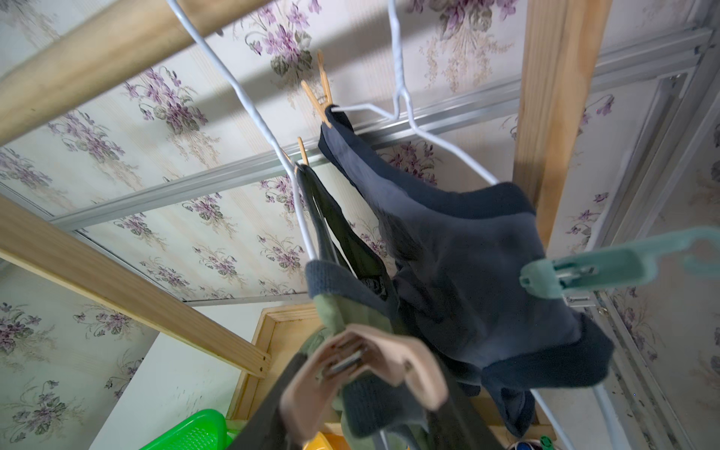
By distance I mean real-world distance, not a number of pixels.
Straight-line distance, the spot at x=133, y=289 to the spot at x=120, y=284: 0.7 inches.
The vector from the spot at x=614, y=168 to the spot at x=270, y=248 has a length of 26.4 inches.
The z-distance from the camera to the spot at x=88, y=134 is 18.2 inches.
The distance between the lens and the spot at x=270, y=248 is 24.8 inches.
